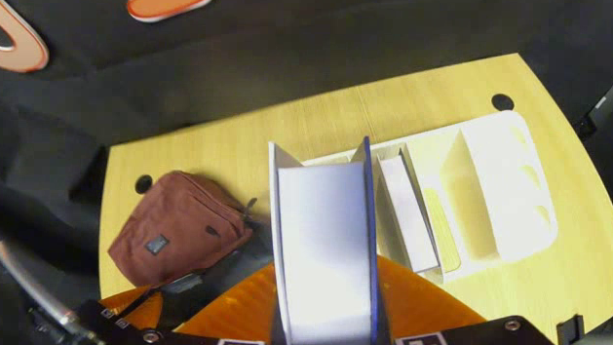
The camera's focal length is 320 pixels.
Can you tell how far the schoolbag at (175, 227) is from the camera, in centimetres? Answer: Around 51 cm.
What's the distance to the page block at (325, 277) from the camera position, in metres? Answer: 0.10 m from the camera.
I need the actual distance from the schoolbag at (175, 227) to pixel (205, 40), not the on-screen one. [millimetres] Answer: Roughly 352 mm.
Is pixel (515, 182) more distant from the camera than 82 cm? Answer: No
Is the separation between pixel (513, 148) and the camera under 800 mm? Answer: Yes
